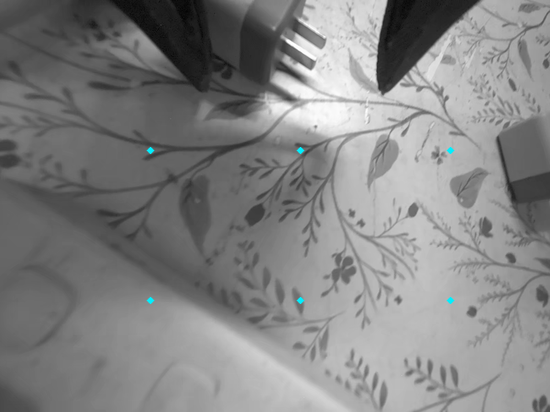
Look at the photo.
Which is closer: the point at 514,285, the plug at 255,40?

The plug at 255,40.

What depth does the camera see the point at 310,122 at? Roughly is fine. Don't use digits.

Twelve centimetres.

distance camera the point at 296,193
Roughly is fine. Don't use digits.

Eleven centimetres.

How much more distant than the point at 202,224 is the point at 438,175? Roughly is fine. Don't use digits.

Three centimetres.

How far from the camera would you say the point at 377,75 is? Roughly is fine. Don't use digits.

Nine centimetres.

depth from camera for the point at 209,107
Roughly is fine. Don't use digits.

Eleven centimetres.

